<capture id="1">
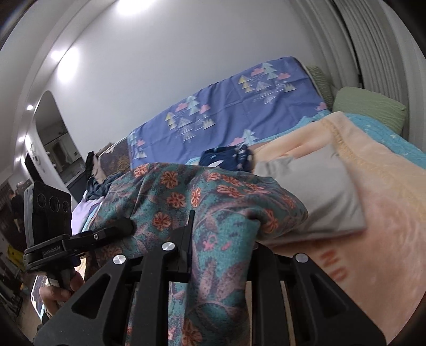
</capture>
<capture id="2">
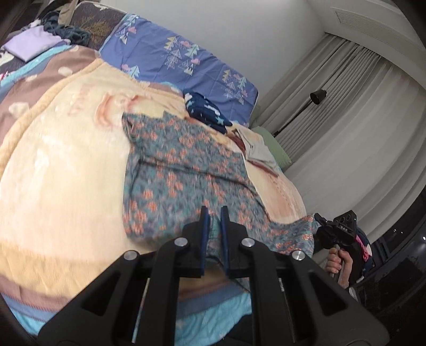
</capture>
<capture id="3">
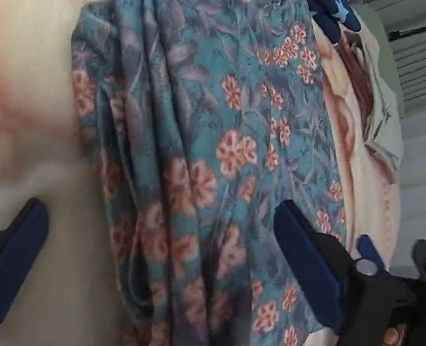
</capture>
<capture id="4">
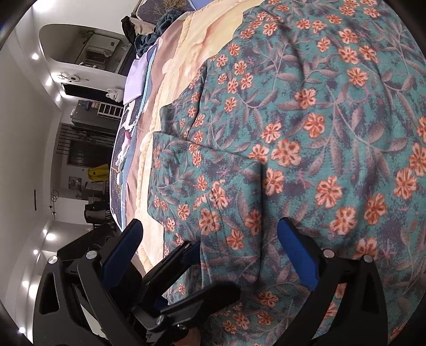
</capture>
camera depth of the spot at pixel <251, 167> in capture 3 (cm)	14.0
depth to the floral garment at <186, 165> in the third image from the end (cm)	39.1
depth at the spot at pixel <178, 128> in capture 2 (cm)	49.8
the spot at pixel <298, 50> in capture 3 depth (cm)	25.6
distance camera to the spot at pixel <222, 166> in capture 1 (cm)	49.8
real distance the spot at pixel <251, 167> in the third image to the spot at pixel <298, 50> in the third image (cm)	16.7
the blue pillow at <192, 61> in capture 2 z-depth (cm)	110.9
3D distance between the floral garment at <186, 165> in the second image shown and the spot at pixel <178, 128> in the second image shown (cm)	16.5
